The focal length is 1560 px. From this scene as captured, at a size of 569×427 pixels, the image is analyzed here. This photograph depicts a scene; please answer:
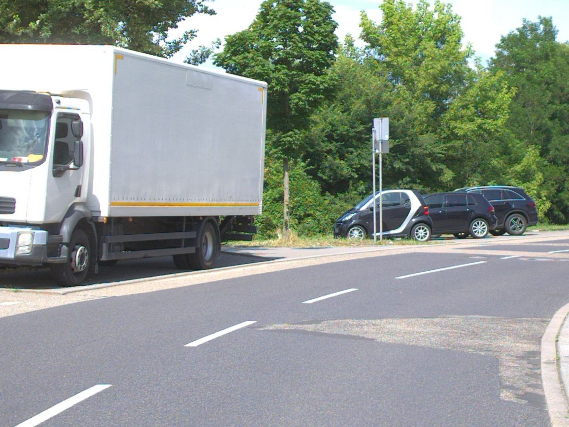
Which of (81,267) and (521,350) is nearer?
(521,350)

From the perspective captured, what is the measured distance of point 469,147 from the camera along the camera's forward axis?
6751cm

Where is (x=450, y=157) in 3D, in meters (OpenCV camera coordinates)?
(7.09, -2.37, 66.38)

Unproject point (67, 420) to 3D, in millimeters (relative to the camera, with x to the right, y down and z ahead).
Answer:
(-1422, 1345, 10275)

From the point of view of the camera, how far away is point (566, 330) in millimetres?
18257

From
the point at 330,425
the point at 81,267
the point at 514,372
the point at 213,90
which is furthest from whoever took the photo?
the point at 213,90

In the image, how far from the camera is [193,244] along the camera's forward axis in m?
27.2

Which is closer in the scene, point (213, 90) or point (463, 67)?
point (213, 90)

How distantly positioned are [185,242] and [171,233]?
0.36 meters

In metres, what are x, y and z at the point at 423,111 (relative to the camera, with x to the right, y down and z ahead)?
(5.67, -4.11, 63.43)

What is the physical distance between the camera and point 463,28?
221 feet

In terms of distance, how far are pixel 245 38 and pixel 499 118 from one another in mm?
28119

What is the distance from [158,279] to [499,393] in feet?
45.0

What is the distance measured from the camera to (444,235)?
44368 mm

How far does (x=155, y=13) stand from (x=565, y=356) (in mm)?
18350

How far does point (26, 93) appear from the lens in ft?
73.7

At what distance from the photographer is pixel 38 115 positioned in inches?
872

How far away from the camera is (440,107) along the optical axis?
213ft

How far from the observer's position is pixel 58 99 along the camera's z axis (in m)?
22.2

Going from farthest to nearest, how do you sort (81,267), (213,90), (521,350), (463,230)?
(463,230)
(213,90)
(81,267)
(521,350)

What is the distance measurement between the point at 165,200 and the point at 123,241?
147 cm

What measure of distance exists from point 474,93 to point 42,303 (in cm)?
5181

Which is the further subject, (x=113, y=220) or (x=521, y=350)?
(x=113, y=220)
